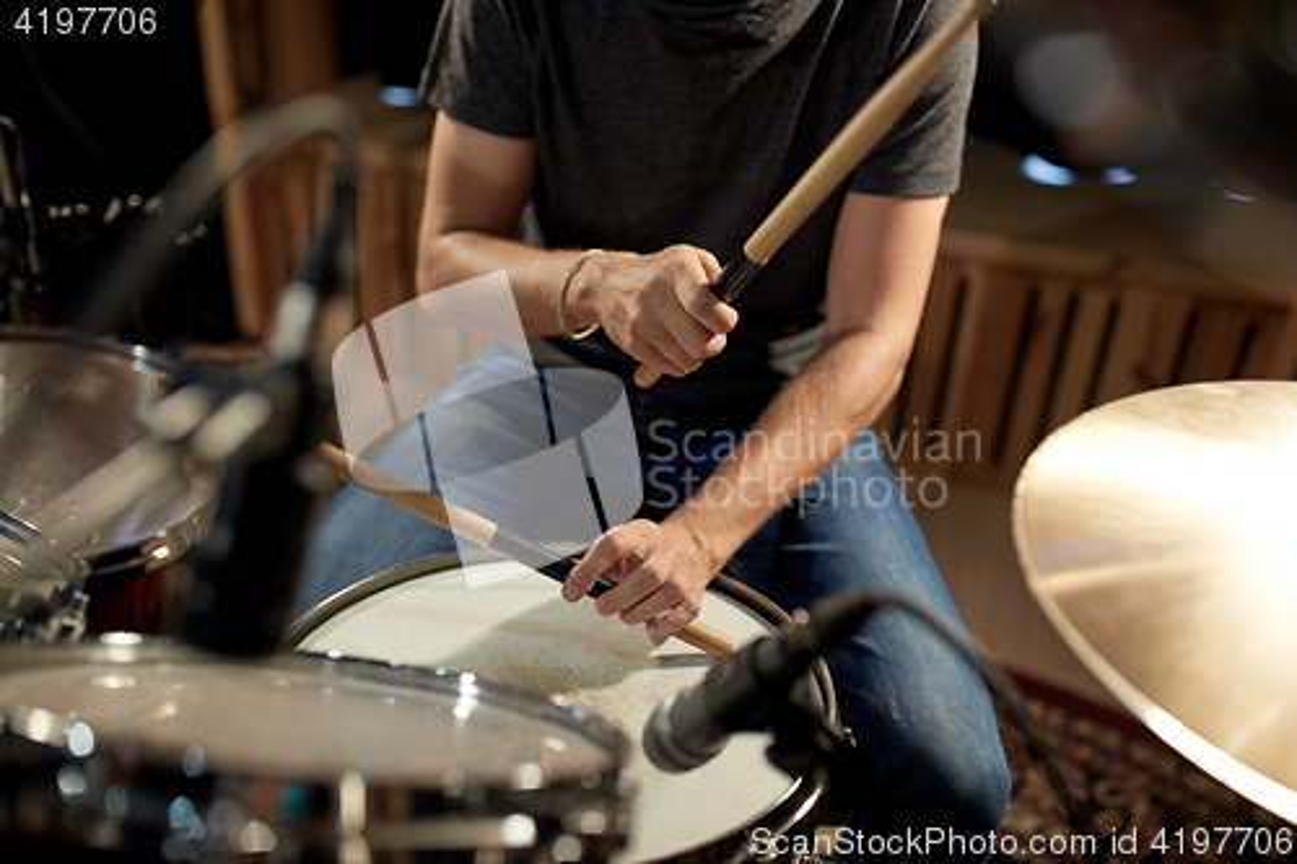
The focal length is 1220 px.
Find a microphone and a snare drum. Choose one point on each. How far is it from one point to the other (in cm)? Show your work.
Microphone: at (271, 476), depth: about 52.4 cm
Snare drum: at (587, 678), depth: about 80.8 cm
Difference in the image plane: about 18.9 cm
Depth difference = 80.8 - 52.4 = 28.4 cm
Distance = sqrt(difference in the image plane^2 + depth difference^2) = sqrt(18.9^2 + 28.4^2) = 34.1 cm
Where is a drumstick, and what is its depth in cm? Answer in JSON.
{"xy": [486, 533], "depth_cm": 84.0}
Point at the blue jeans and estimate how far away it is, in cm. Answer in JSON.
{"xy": [779, 564], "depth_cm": 101.6}
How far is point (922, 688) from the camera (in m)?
0.91
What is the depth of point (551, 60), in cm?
104.8
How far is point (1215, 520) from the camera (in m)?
0.80
